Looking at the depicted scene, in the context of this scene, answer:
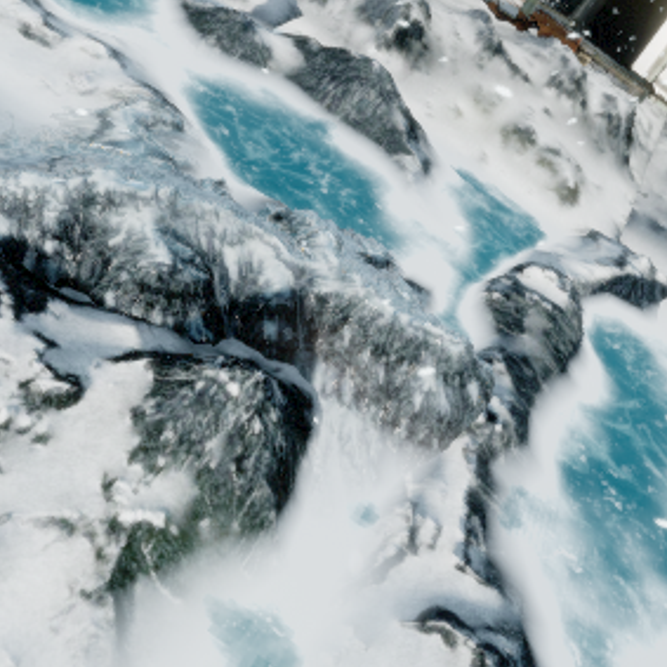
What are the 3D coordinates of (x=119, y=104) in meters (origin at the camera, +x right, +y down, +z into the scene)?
(-1.58, -1.76, 5.91)

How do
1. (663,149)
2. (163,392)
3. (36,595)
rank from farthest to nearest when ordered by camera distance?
(663,149) → (163,392) → (36,595)

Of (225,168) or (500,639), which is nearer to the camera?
(500,639)

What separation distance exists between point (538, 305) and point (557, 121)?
167 inches

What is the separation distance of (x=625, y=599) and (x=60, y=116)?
519 cm

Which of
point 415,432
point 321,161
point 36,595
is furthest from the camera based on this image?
point 321,161

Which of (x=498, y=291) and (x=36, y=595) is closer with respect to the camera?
(x=36, y=595)

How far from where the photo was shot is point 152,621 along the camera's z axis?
3.49 m

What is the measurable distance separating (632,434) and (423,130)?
418 centimetres

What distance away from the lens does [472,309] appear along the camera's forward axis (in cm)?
646

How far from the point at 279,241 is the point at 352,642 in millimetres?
2463

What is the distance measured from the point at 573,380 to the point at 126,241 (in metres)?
3.87

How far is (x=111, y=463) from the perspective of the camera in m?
3.56

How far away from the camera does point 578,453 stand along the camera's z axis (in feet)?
19.7

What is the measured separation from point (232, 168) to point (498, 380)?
2914mm

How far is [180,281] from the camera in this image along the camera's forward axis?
4.40 meters

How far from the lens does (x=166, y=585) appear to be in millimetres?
3564

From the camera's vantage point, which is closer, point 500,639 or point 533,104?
point 500,639

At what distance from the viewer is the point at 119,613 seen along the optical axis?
3.39m

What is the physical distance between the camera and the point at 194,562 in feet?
12.0

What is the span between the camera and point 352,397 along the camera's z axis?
15.7 ft

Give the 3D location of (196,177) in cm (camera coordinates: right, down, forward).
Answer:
(-99, -121, 588)

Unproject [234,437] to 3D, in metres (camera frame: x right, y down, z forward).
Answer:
(-0.43, 0.47, 3.76)
